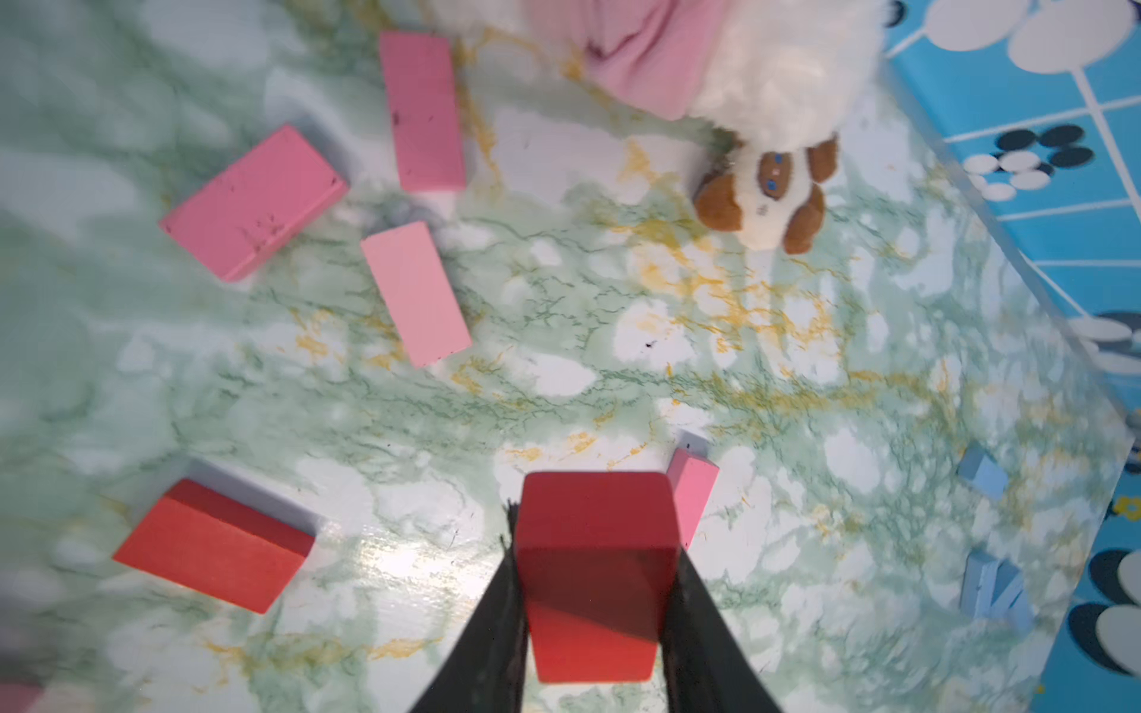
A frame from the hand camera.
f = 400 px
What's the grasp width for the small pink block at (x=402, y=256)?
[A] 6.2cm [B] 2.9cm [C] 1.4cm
[B]
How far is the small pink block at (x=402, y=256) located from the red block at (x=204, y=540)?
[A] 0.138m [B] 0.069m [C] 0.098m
[A]
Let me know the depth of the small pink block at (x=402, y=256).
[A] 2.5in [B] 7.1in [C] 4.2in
[B]
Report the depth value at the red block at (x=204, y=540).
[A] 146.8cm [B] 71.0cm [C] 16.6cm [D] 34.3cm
[C]
